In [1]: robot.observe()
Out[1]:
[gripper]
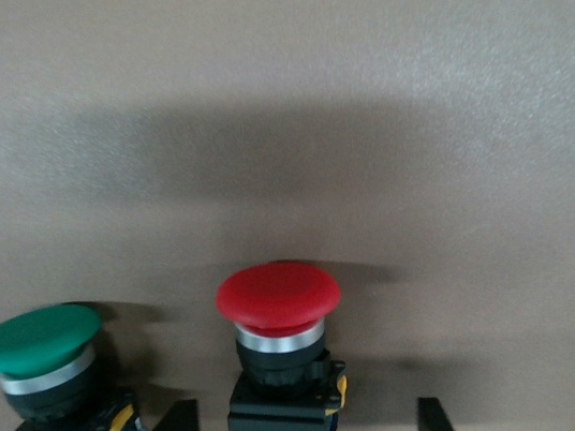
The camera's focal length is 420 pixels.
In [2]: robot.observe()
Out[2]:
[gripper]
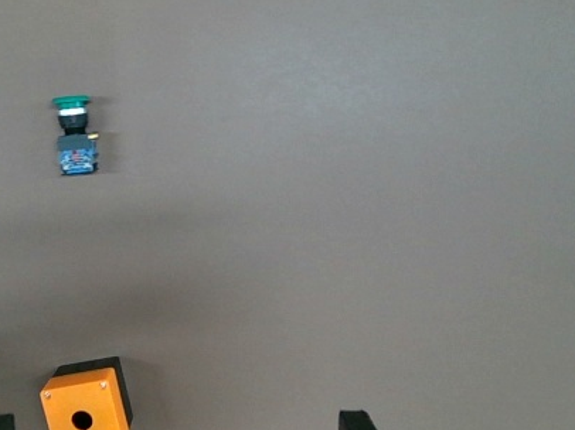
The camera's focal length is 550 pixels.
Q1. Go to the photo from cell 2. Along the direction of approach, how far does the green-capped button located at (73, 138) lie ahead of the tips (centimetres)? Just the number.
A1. 40.0

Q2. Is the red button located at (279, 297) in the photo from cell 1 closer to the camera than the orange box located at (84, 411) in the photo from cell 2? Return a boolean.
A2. True

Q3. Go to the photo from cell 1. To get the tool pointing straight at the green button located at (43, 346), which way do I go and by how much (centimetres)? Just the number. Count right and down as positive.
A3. [-8.7, -3.3]

